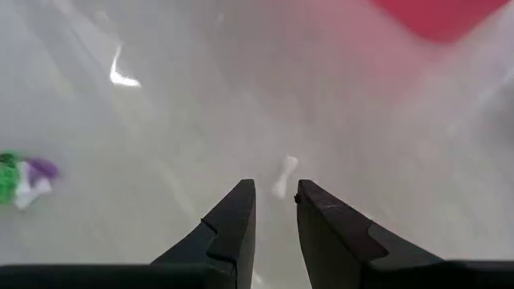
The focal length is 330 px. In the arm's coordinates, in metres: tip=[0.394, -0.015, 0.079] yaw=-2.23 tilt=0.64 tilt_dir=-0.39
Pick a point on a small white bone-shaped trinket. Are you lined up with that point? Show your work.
Small white bone-shaped trinket: at (284, 177)
Spot straight below the gripper: (298, 209)
Error right in the picture ≈ -0.008 m
Error up in the picture ≈ 0.018 m
Picture right, in the arm's axes = (cos(yaw), sin(yaw)) = (cos(-2.23), sin(-2.23)) = (-0.612, -0.790)
Picture up, in the arm's axes = (-sin(yaw), cos(yaw)) = (0.790, -0.612)
Move = error right × picture right + error up × picture up = -0.008 × (-0.612, -0.790) + 0.018 × (0.790, -0.612) = (0.019, -0.005) m
New position = tip + move = (0.394, -0.015) + (0.019, -0.005) = (0.413, -0.020) m
Distance to move = √(0.019² + (-0.005)²) = 0.01965 m
Lined up (within 0.02 m)? 0.01965 < 0.02, so yes
